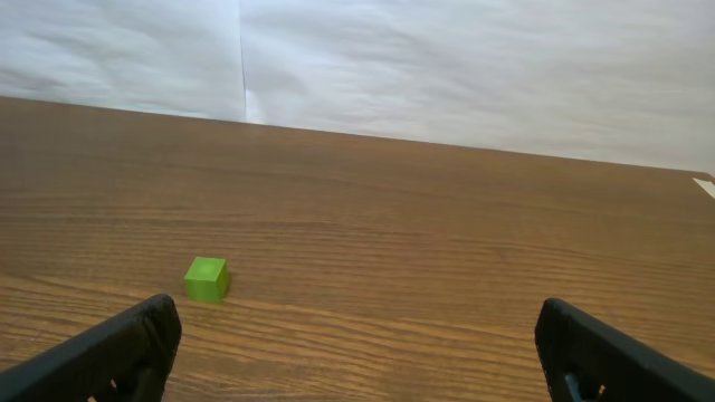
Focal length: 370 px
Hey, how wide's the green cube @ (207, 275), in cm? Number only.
3.5

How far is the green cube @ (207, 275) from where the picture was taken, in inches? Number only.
11.9

